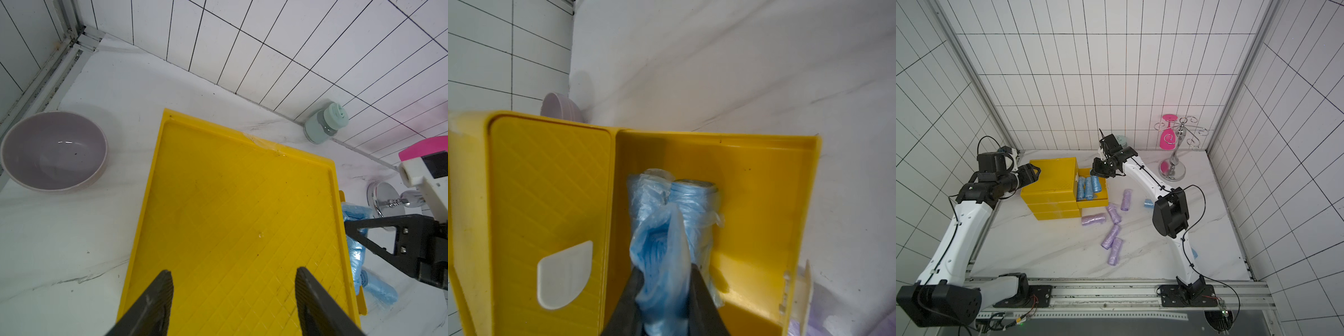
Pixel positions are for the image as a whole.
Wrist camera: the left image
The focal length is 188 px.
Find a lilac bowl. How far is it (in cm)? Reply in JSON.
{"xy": [53, 151], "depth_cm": 29.6}
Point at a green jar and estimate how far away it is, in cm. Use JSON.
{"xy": [325, 123], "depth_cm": 50.8}
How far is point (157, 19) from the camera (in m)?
0.395
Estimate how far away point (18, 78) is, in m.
0.331
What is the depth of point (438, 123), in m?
0.534
